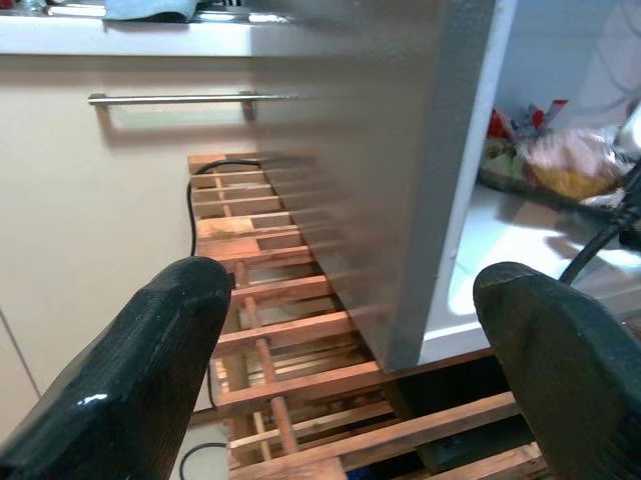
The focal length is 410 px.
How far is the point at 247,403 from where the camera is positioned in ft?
0.735

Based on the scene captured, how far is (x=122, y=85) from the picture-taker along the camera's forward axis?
0.481m

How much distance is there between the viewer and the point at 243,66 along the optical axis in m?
0.515

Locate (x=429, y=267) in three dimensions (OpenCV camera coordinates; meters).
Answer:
(0.050, 0.013, 0.195)

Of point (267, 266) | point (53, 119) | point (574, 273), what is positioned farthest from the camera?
point (53, 119)

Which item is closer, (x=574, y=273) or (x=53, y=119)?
(x=574, y=273)

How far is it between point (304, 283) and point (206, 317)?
0.728ft

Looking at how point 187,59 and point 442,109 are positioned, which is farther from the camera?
point 187,59

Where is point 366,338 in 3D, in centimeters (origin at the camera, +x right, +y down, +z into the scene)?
(2.4, 5.9, 24.3)

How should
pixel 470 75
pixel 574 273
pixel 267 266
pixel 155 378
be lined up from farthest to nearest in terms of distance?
1. pixel 267 266
2. pixel 574 273
3. pixel 470 75
4. pixel 155 378

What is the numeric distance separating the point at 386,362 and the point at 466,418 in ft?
0.187

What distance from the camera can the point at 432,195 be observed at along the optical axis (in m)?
0.174

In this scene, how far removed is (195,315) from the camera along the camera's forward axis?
0.076 meters

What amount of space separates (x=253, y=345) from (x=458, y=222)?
15.2cm

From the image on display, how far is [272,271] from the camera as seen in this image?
345 millimetres

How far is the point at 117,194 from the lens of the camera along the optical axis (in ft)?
1.779

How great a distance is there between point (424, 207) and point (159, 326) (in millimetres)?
134

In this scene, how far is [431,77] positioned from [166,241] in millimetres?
528

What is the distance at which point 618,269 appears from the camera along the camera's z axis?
280 mm

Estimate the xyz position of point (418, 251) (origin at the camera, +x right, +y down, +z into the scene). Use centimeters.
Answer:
(4.3, 0.5, 18.8)

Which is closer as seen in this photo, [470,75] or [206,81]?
[470,75]

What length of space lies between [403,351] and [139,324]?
0.179 metres

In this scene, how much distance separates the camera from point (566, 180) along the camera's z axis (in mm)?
319
